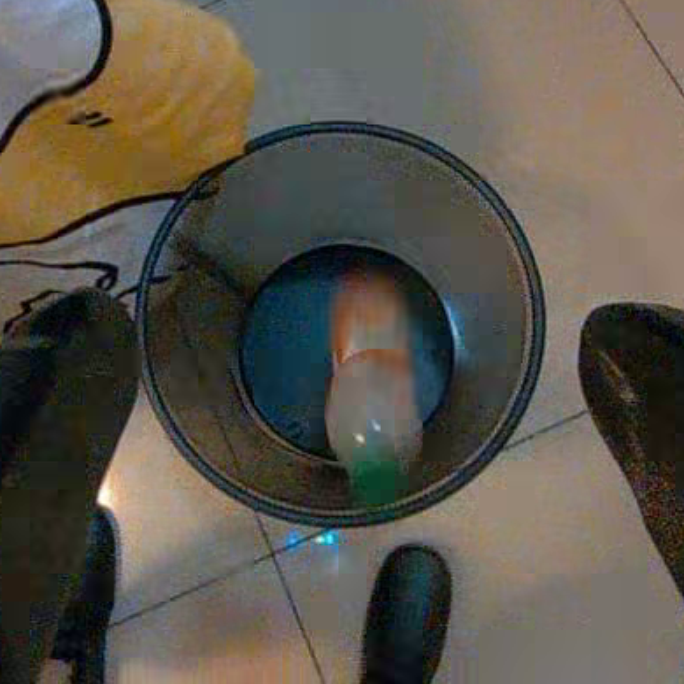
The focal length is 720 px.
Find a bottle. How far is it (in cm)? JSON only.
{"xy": [374, 427], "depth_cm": 50.1}
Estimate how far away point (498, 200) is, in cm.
46.9
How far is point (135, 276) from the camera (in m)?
0.48
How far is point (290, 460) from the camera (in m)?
0.55
